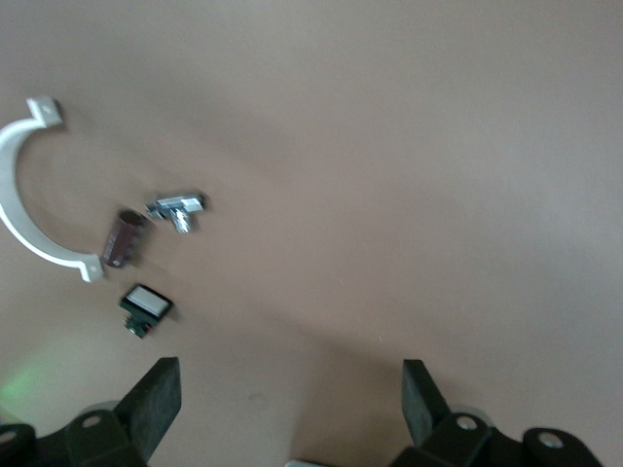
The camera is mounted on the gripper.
<question>vertical distance from gripper axis to the brown cylinder at pixel 123,238 (gripper frame)? Reply in plain English.</question>
<answer>I'd say 40 millimeters up.</answer>
<question>Self-check: in my camera frame, up or down to aim at the white curved clip at pixel 28,219? Reply in plain English.</question>
<answer>Go up.</answer>
<question>In the approach direction, what's the distance between the fingertips and the white curved clip at pixel 28,219? Reply in plain English.</question>
<answer>The white curved clip at pixel 28,219 is 274 millimeters ahead.</answer>
<question>how much left or right till im lined up with the brown cylinder at pixel 123,238
Reply in plain English.</question>
<answer>Approximately 196 millimeters left.</answer>
<question>Could you tell me how far to the left or right the white curved clip at pixel 28,219 is from the fingers? Reply in plain English.</question>
<answer>Probably 321 millimeters left.</answer>
<question>How much reach is still needed along the approach axis to get level with the brown cylinder at pixel 123,238? Reply in plain English.</question>
<answer>Close to 244 millimeters.</answer>
